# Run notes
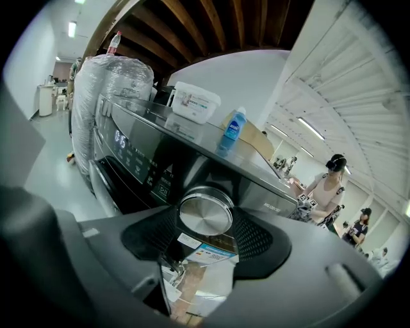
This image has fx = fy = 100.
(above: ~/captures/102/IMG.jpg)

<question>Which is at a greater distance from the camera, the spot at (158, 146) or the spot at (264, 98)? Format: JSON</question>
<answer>{"answer": "spot at (264, 98)"}</answer>
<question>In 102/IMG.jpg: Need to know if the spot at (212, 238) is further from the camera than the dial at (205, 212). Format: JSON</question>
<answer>{"answer": true}</answer>
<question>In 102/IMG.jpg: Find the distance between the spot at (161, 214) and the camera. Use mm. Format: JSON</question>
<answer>{"answer_mm": 67}</answer>
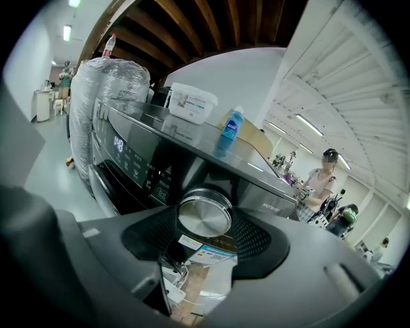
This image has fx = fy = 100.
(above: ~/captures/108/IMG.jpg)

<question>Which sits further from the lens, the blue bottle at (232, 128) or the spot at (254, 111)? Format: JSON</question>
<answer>{"answer": "spot at (254, 111)"}</answer>
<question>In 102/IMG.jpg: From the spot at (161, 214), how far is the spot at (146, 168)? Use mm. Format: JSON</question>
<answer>{"answer_mm": 80}</answer>
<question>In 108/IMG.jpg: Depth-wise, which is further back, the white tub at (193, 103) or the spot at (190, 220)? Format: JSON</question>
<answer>{"answer": "white tub at (193, 103)"}</answer>
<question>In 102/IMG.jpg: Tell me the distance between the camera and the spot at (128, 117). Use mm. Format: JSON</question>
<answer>{"answer_mm": 119}</answer>
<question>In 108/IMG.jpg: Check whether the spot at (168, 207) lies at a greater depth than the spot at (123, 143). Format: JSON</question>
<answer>{"answer": false}</answer>
